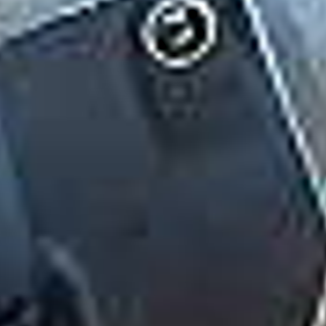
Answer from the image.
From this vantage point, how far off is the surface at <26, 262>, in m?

Depth: 0.565 metres.

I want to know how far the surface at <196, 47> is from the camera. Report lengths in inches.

That's 20.5 inches.

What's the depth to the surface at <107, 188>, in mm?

The surface at <107, 188> sits about 538 millimetres away.

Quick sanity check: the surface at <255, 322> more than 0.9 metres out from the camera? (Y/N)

N

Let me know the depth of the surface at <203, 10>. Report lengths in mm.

Depth: 518 millimetres.

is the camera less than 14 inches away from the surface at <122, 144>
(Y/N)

N

